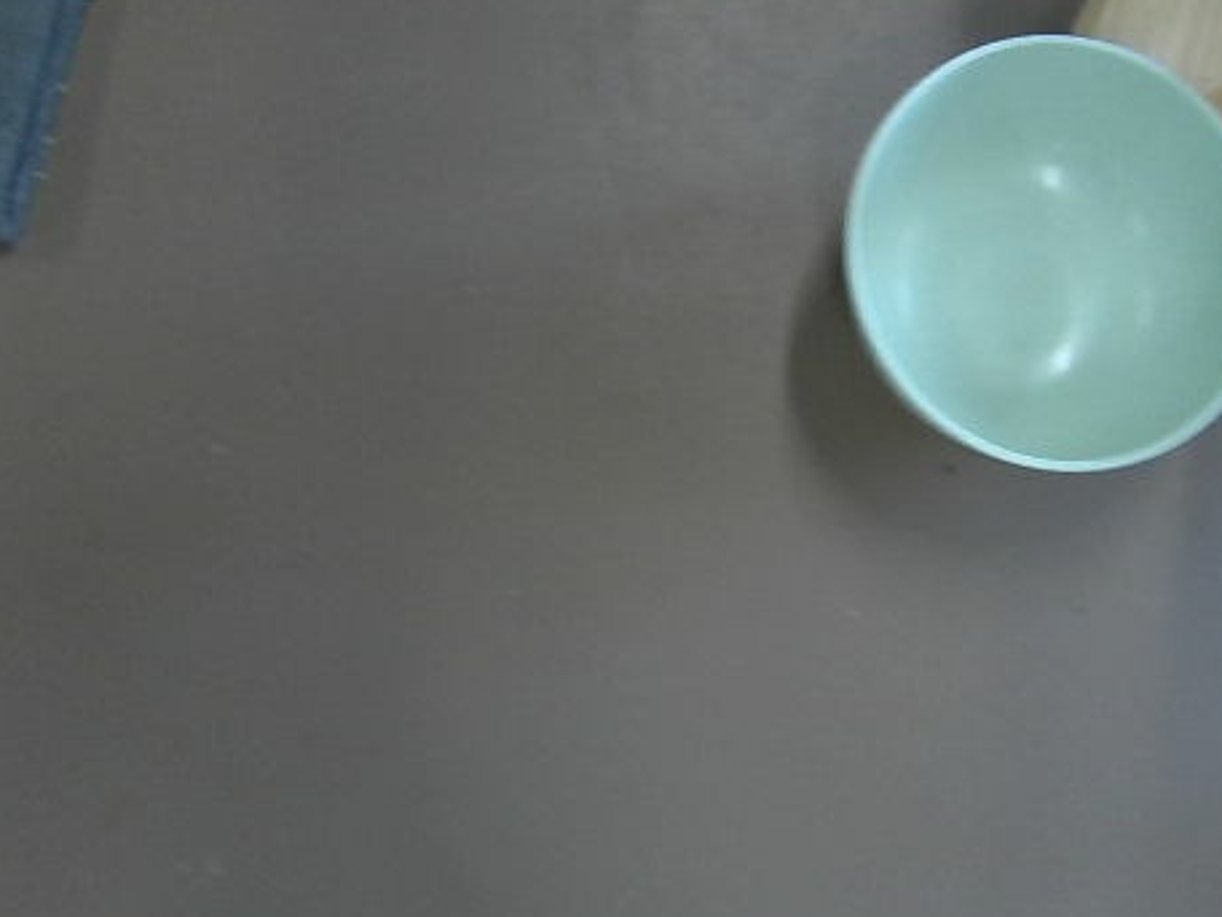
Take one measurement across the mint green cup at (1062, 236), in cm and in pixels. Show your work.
True size ≈ 13.2 cm
Opposite edges: (1062, 38), (1062, 470)
Size in pixels = 470 - 38 = 432 px
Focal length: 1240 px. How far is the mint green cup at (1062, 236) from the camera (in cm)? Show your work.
Depth = focal length × true size / size in pixels = 1240 × 13.2 / 432 = 37.9 cm
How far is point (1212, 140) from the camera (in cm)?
38.6
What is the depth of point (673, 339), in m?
0.408
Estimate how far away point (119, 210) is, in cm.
38.8
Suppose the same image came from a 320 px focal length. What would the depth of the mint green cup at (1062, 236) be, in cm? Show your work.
Depth = focal length × true size / size in pixels = 320 × 13.2 / 432 = 9.8 cm
